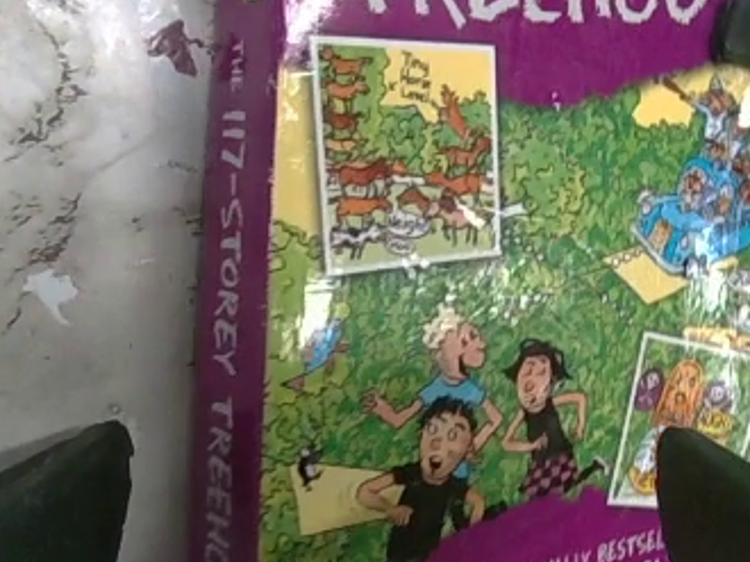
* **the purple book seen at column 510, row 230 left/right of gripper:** right
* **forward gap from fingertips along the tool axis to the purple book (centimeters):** 4
